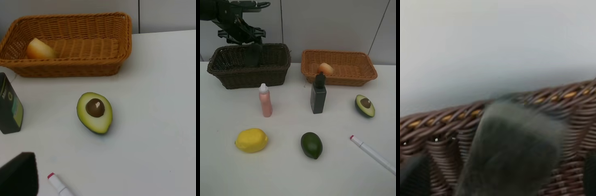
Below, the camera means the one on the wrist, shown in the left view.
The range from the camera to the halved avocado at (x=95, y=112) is 0.44 metres.
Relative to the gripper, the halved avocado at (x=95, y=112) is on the left.
